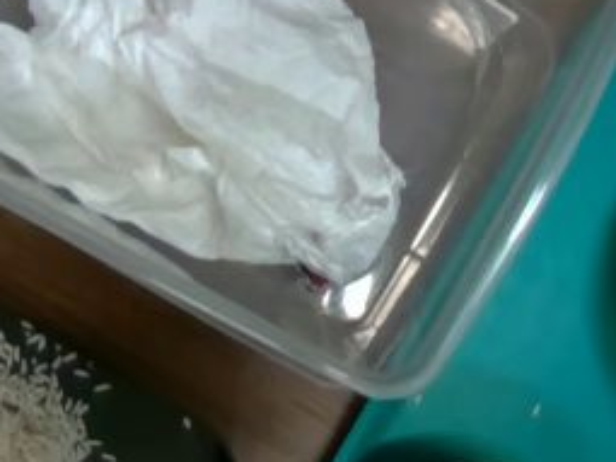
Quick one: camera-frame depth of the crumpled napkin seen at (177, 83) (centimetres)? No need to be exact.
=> Close to 29 centimetres.
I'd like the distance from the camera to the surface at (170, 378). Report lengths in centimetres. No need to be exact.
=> The surface at (170, 378) sits about 35 centimetres away.
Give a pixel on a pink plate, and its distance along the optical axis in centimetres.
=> I can't tell, because I don't see any pink plate.
